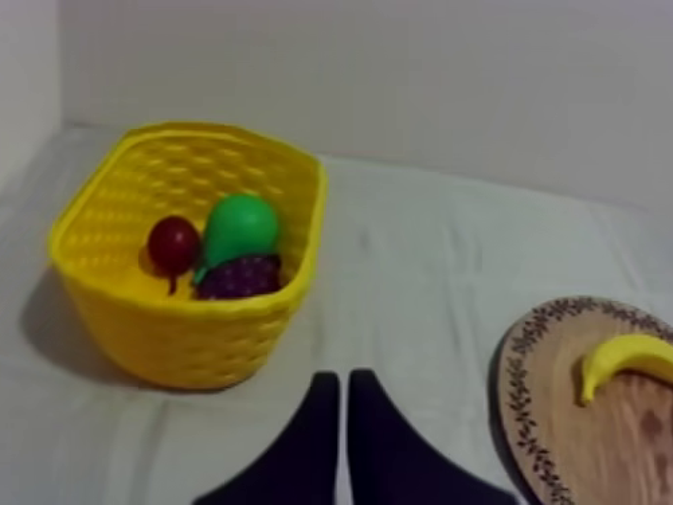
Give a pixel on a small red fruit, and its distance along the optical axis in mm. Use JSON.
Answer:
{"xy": [175, 245], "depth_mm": 421}

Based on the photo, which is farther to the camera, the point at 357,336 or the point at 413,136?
the point at 413,136

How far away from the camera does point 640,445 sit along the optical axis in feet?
1.208

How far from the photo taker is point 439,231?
0.570 meters

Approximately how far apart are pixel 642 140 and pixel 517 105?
0.673ft

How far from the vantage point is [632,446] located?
14.42 inches

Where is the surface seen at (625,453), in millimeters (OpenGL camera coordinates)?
(241, -167, -361)

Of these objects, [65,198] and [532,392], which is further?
[65,198]

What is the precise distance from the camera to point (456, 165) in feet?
2.204

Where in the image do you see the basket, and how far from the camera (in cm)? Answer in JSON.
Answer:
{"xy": [198, 336], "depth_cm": 30.6}

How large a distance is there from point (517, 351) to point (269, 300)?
24.2cm

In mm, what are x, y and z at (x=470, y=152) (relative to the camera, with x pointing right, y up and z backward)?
(176, 132, -660)

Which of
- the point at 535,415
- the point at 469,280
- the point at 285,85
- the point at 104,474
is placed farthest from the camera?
the point at 285,85

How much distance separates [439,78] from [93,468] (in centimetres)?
55.1

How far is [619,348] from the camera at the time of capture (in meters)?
0.421

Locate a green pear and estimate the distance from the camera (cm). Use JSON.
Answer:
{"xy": [239, 228], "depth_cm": 43.0}

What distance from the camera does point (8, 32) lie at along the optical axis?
1.504 feet

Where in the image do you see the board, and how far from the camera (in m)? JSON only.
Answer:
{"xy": [633, 449], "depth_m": 0.364}

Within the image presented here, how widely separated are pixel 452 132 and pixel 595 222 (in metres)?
0.234

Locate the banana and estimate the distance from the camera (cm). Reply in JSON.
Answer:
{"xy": [633, 359], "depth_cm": 42.1}

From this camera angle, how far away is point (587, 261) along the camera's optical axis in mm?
572

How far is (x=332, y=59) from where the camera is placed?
594 millimetres
